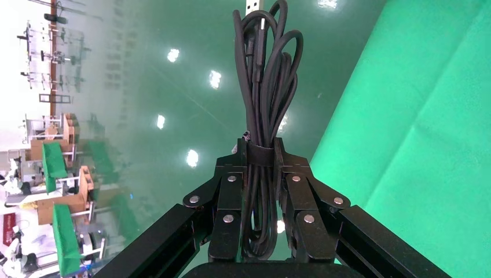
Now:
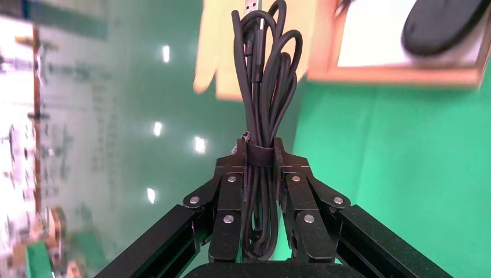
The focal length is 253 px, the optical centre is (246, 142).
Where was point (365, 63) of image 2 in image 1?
out of view
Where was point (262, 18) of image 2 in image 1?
moved
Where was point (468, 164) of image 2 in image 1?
out of view
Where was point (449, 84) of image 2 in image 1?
out of view
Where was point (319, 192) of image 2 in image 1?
on the gripper
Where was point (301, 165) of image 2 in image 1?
on the gripper
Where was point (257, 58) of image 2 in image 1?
moved
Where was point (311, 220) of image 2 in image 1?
on the gripper
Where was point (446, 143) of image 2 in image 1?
out of view
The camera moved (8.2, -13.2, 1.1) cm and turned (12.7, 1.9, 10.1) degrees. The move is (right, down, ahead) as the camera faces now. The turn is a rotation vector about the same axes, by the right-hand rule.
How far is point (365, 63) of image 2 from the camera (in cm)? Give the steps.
In image 1: out of view, so can't triangulate
Estimated depth ≈ 31.5 cm
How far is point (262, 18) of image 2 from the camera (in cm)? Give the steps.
In image 1: it moved, so can't triangulate
Estimated depth ≈ 15.3 cm
